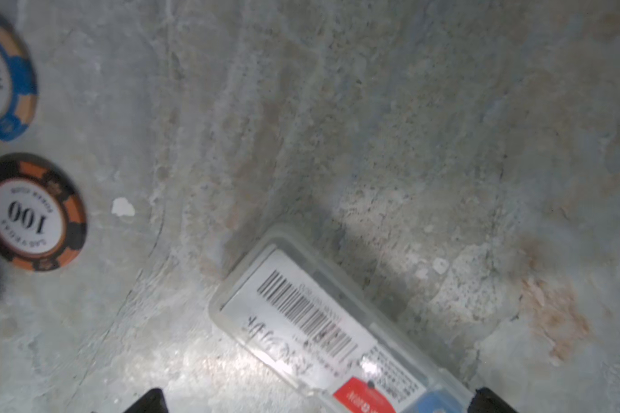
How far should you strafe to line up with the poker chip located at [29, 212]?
left by 4.2 inches

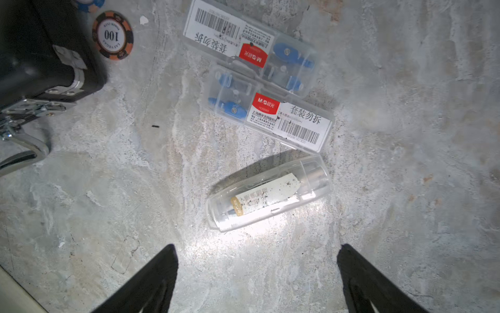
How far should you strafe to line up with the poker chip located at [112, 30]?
left by 5.5 inches

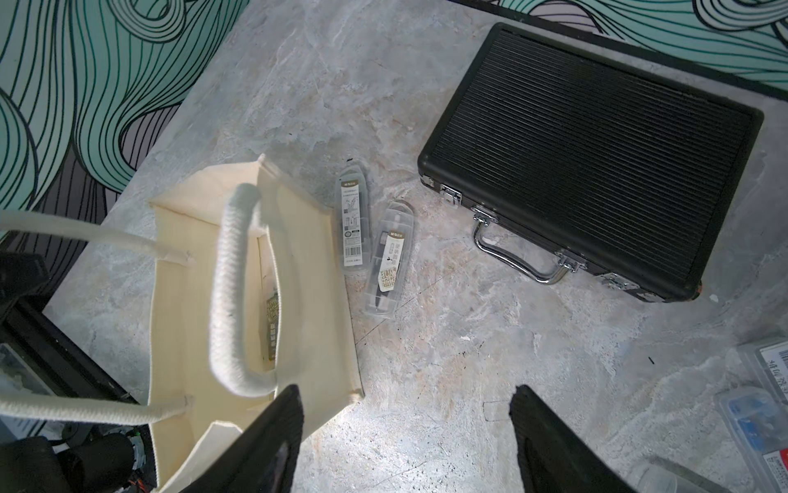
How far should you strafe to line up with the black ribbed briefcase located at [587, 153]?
right by 8.1 inches

